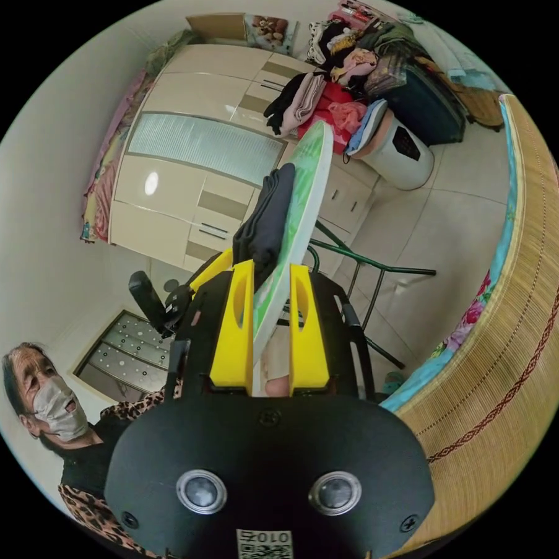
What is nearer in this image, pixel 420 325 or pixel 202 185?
pixel 420 325

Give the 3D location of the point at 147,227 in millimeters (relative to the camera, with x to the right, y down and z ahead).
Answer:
(-1277, -524, 1351)

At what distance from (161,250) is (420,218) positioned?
216.5cm

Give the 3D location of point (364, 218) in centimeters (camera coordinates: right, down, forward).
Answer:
(76.7, -55.4, 142.2)

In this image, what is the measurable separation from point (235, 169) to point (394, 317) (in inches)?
63.05

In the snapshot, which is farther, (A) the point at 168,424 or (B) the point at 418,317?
(B) the point at 418,317

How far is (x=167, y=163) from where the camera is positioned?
1.141 m

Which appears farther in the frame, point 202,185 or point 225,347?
point 202,185

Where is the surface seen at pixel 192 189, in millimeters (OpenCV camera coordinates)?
(-747, -793, 1284)

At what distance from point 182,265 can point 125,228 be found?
0.755 meters

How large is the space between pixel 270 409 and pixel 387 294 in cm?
121.7

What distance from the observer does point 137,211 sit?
1.265 metres

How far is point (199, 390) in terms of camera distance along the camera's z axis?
53 mm

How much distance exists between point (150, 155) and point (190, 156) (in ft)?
1.380

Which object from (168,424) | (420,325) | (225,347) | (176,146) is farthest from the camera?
(176,146)

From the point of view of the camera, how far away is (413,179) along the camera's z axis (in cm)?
86.3

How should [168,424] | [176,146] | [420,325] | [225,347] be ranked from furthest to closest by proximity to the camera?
[176,146], [420,325], [225,347], [168,424]

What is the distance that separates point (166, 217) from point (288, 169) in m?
1.458

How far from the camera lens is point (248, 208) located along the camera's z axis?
142.0cm

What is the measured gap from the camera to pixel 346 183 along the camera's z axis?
1.269m

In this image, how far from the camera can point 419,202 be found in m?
0.903

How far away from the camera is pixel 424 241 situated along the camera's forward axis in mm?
835

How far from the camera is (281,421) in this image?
0.042 meters
